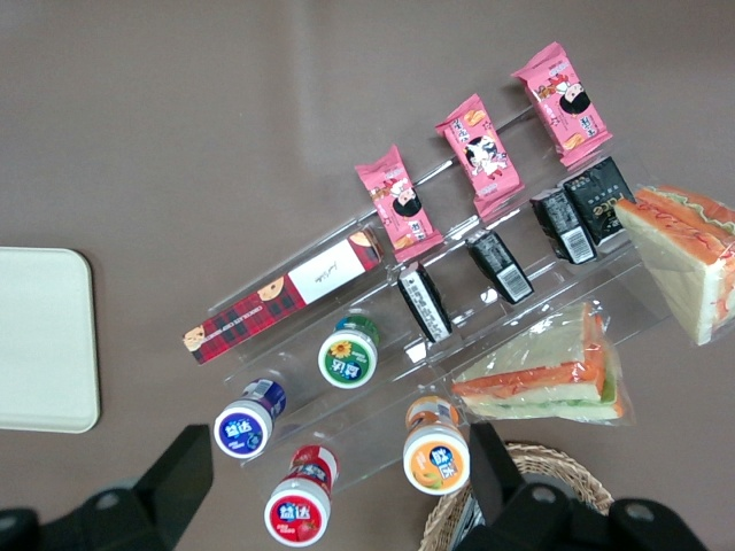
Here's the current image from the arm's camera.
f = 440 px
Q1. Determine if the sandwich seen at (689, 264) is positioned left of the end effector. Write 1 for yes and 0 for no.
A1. 0

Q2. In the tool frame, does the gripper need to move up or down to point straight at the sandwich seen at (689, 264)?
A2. The gripper should go up.

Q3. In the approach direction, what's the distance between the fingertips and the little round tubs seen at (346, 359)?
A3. Around 258 millimetres forward.

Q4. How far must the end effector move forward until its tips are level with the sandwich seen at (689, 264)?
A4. Estimated 169 millimetres.

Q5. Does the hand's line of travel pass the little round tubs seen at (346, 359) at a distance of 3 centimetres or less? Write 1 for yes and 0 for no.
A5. 0

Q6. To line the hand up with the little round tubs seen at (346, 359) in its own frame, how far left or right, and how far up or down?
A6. You'd move 16 millimetres left and 59 millimetres down.

